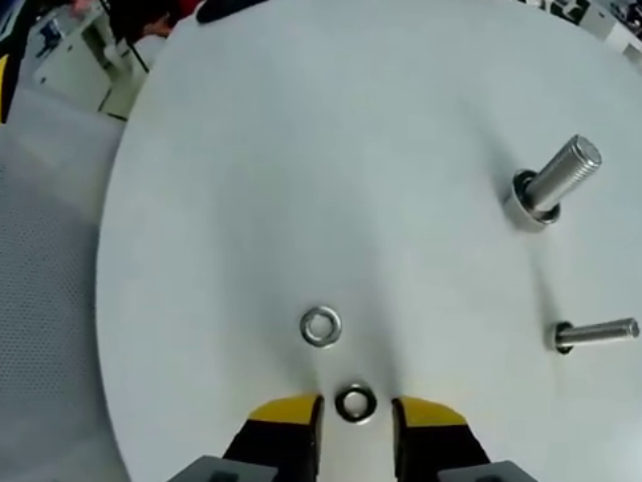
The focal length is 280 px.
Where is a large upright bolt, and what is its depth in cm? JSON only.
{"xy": [557, 178], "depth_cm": 9.9}
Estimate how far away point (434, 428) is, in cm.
7.8
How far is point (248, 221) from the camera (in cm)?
14.2
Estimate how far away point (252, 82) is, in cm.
17.3
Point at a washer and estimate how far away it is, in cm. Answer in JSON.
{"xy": [354, 402], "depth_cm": 11.8}
